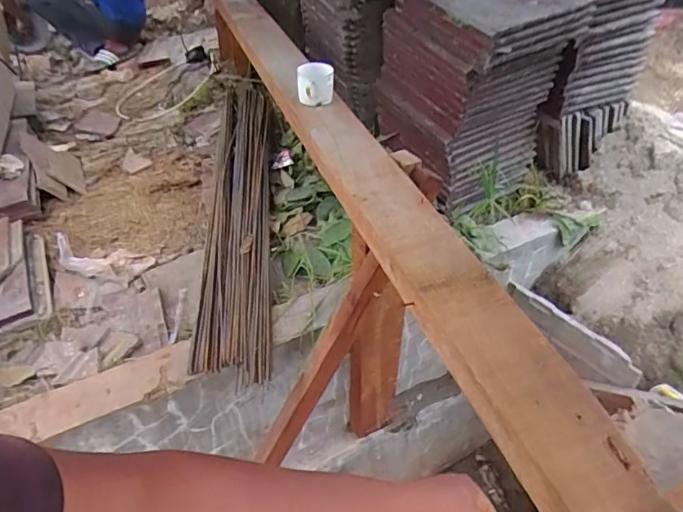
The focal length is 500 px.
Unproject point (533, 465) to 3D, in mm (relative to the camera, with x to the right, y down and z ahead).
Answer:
(200, 218, 523)

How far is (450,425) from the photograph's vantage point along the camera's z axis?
1704 millimetres

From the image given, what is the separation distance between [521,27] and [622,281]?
75.0 centimetres

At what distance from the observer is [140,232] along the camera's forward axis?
1.54m

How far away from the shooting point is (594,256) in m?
1.51

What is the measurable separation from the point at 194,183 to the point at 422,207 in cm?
106.0

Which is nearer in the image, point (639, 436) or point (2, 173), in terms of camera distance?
point (639, 436)

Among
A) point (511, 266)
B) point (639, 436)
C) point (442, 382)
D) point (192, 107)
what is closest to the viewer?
point (639, 436)

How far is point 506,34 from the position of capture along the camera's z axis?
3.751ft

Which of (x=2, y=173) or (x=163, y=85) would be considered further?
(x=163, y=85)

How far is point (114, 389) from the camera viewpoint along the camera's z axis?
3.435 ft

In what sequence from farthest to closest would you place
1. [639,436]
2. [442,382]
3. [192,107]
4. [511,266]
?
1. [192,107]
2. [442,382]
3. [511,266]
4. [639,436]

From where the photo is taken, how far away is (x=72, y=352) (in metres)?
1.16

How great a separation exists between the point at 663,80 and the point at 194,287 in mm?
1851

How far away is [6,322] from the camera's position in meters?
1.21

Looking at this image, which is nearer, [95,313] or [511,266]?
[95,313]

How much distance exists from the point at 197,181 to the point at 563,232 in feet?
3.88

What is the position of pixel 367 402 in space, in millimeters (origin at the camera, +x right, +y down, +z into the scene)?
(74, 410, 1408)

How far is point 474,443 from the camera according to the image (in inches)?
73.07

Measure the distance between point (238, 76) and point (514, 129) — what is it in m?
1.21

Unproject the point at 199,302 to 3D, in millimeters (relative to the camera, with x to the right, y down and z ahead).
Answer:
(-374, 123, 1318)

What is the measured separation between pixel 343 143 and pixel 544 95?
75.7cm

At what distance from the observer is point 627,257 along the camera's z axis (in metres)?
1.43
